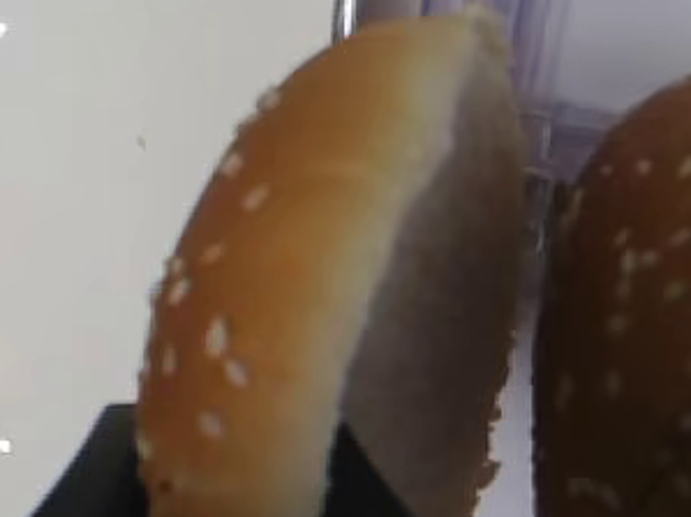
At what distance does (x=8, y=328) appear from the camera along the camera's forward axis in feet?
0.814

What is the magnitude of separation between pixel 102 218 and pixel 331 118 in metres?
0.132

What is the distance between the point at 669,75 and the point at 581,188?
0.036 m

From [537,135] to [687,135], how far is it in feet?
0.182

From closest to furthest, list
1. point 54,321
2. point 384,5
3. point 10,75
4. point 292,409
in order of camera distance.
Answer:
point 292,409 < point 384,5 < point 10,75 < point 54,321

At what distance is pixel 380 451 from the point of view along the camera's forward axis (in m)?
0.131

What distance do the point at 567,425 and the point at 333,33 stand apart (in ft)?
0.274

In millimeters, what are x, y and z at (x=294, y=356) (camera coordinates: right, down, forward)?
(-4, 8, 93)

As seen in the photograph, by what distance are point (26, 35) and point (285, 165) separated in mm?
134

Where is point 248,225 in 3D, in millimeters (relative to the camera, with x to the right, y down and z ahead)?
(-8, -3, 97)

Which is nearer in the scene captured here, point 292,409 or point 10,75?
point 292,409

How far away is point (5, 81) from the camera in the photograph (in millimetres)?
222

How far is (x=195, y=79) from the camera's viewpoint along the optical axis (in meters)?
0.207

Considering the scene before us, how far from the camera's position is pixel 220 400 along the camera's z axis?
0.093 meters

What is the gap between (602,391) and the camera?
0.434 feet

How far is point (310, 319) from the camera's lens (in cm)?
9.3

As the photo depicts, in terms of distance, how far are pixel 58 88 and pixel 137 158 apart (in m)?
0.021

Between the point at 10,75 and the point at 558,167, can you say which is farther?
the point at 10,75

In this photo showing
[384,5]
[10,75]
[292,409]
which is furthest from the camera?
[10,75]

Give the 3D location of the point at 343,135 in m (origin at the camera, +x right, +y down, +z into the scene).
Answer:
(0.000, -0.011, 0.102)

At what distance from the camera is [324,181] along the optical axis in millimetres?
98

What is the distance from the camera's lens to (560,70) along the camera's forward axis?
0.603 feet
